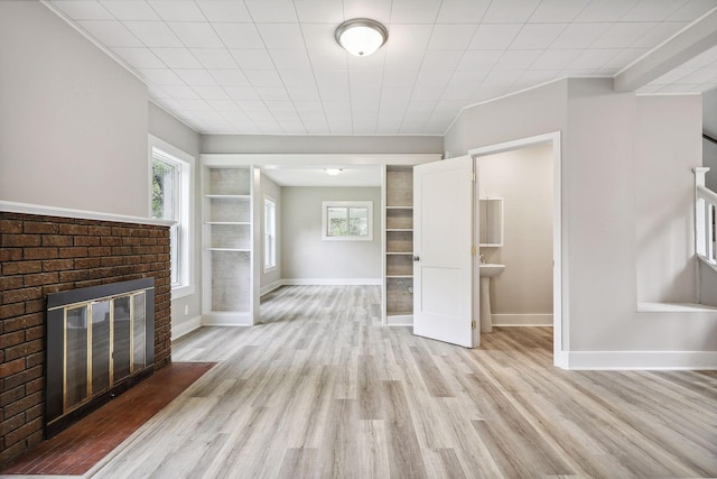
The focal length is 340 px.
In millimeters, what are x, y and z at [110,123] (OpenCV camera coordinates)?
(-2057, -957, 2852)

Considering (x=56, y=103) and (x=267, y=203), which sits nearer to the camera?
(x=56, y=103)

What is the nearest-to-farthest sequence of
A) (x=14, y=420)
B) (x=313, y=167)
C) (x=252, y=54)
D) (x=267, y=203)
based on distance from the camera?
(x=14, y=420)
(x=252, y=54)
(x=313, y=167)
(x=267, y=203)

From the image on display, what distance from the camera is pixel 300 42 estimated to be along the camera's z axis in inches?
103

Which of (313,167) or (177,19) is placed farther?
(313,167)

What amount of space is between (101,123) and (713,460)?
4.57 metres

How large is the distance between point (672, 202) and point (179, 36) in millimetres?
4765

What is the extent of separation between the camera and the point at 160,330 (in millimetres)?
3176

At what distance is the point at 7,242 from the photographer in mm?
1772

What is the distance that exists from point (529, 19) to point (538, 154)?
281 cm

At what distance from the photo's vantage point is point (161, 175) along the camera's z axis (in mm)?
4273

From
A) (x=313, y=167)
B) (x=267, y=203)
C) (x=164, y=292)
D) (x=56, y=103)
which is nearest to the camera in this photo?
(x=56, y=103)

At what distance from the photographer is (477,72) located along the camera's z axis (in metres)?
3.08

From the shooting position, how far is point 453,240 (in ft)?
13.0

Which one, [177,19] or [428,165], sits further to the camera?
[428,165]

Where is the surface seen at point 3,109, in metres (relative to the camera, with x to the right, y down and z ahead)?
(-2.03, -0.75, 1.97)

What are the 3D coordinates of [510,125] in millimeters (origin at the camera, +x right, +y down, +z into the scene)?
(1574, -1185, 3566)

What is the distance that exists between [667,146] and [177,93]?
5055mm

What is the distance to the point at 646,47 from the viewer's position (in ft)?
8.87

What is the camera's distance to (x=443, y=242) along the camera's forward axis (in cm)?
408

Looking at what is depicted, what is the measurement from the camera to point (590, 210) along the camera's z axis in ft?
10.4

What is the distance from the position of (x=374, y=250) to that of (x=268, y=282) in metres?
2.86

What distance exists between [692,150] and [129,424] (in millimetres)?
5430
